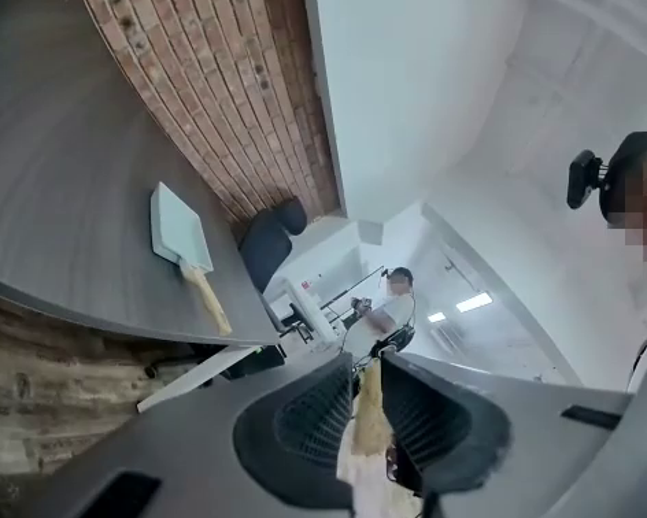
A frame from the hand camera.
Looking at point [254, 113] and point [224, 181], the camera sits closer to point [254, 113].
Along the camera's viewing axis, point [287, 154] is 105.6 cm out.
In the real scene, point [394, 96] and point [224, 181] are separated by 97.7 cm, point to point.
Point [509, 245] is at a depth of 138.5 cm.
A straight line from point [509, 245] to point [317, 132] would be 181.2 cm long.
